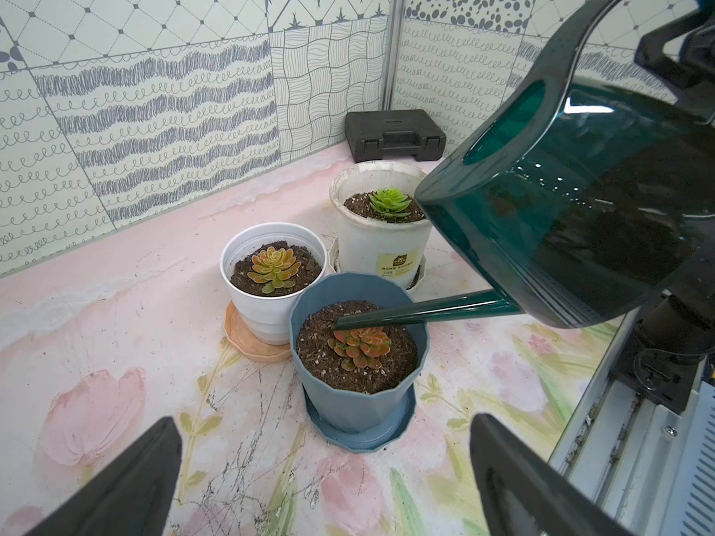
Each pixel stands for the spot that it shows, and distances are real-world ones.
d(point (123, 385), point (197, 218)) - 34 cm
point (123, 385) distance from lens - 36 cm
point (255, 494) depth value - 31 cm
point (25, 49) or point (197, 218) farther away - Point (197, 218)
distance camera to point (268, 240) - 42 cm
direct distance point (25, 49)–point (79, 300) - 35 cm
distance from camera to point (79, 300) - 44 cm
